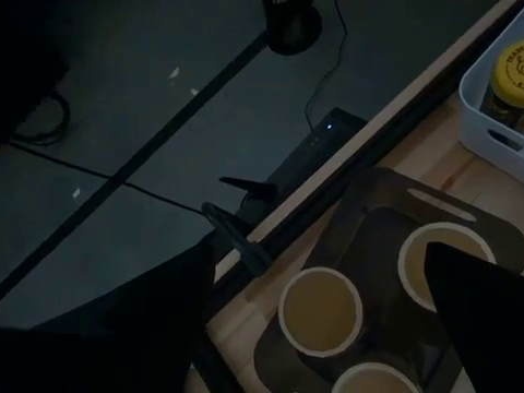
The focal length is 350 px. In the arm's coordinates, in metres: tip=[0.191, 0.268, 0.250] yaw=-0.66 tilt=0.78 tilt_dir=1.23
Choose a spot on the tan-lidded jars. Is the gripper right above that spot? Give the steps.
Tan-lidded jars: pixel (320, 311)
Where the gripper would land: (383, 315)
Offset right in the image ≈ -0.035 m
Offset up in the image ≈ -0.004 m
Image right, in the arm's axes = (cos(yaw), sin(yaw)) = (cos(-0.66), sin(-0.66)) = (0.790, -0.613)
Image up, in the arm's axes = (-sin(yaw), cos(yaw)) = (0.613, 0.790)
Move = offset right × image right + offset up × image up = -0.035 × (0.790, -0.613) + (-0.004) × (0.613, 0.790) = (-0.030, 0.018) m
New position = tip + move = (0.191, 0.268) + (-0.030, 0.018) = (0.161, 0.286) m
Length of the move = √((-0.030)² + 0.018²) = 0.035 m
Lined up (within 0.02 m)? 0.035 ≥ 0.02, so no
